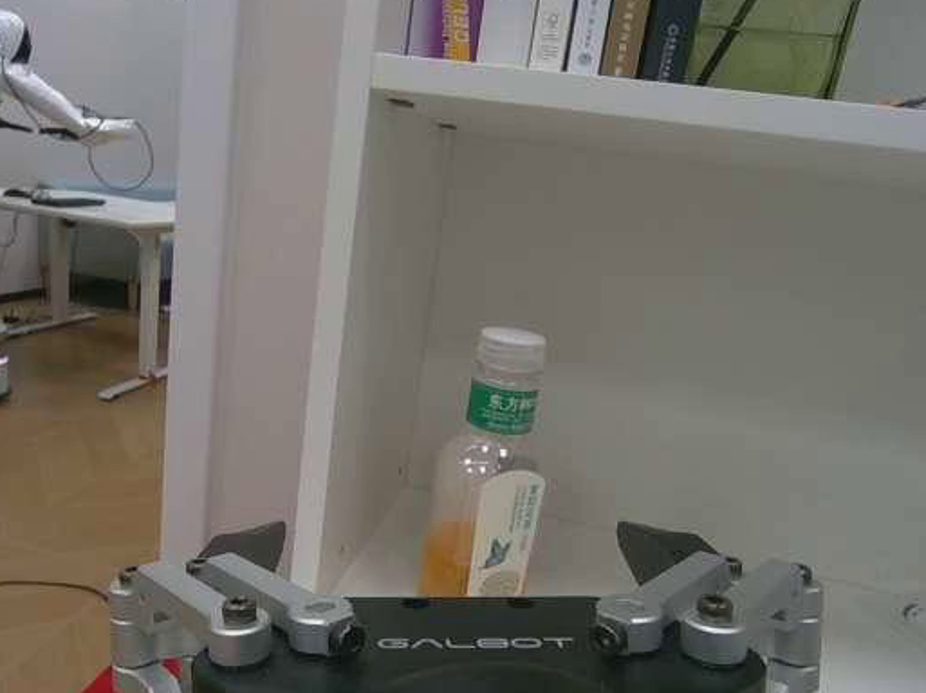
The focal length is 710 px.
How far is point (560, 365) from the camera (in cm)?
62.8
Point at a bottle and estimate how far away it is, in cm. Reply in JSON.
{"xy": [488, 484], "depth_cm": 41.6}
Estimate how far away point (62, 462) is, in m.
2.293
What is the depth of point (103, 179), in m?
4.182
